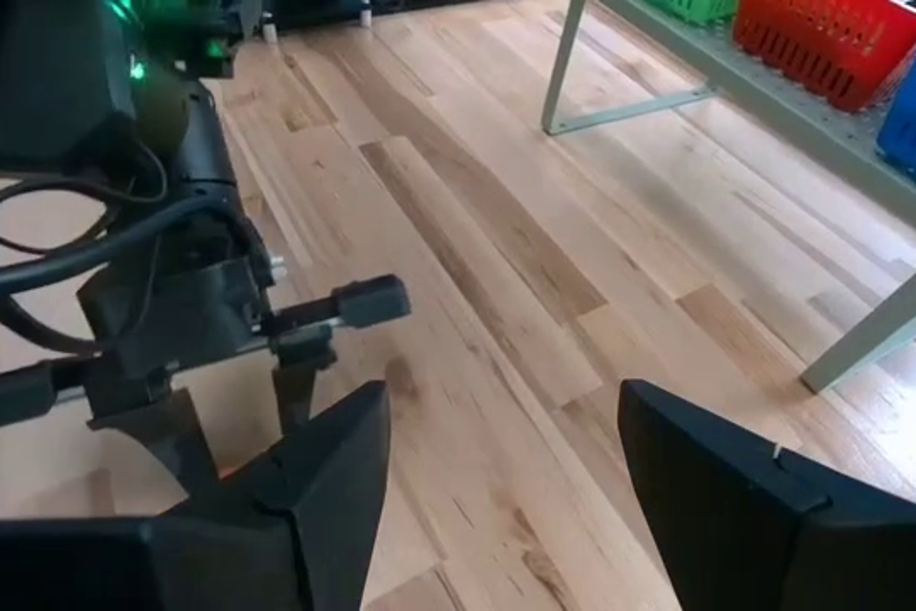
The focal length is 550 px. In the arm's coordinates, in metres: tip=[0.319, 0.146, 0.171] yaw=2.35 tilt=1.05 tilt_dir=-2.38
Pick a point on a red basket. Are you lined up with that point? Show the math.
Red basket: pixel (838, 43)
Spot straight below the gripper: (473, 601)
Gap right in the picture ≈ 0.183 m
Gap up in the picture ≈ 0.230 m
Picture right, in the arm's axes = (cos(yaw), sin(yaw)) = (cos(2.35), sin(2.35)) = (-0.703, 0.711)
Picture up, in the arm's axes = (-sin(yaw), cos(yaw)) = (-0.711, -0.703)
Move = gap right × picture right + gap up × picture up = 0.183 × (-0.703, 0.711) + 0.230 × (-0.711, -0.703) = (-0.292, -0.032) m
Goal = tip + move = (0.319, 0.146) + (-0.292, -0.032) = (0.027, 0.114) m
Length of the move = √((-0.292)² + (-0.032)²) = 0.294 m
Lined up (within 0.02 m)? 0.294 ≥ 0.02, so no
